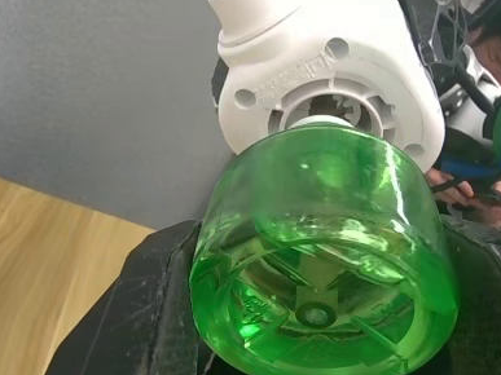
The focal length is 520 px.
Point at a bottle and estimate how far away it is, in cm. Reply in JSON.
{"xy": [320, 255], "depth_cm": 8.0}
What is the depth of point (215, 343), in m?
0.091
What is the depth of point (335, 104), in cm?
12.5
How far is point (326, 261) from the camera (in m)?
0.081
